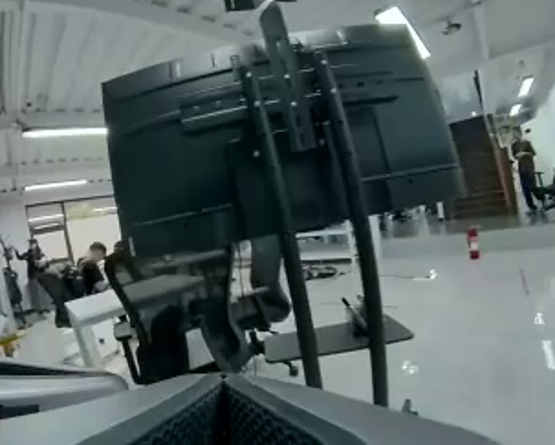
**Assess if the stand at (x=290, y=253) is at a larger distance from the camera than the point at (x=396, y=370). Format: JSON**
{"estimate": false}

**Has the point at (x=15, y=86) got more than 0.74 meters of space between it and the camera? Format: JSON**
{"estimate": true}

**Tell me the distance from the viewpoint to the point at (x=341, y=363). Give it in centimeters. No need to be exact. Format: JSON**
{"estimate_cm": 174}

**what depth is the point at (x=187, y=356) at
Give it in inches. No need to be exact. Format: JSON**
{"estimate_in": 38}

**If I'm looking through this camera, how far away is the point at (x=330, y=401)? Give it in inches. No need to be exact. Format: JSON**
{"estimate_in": 3}

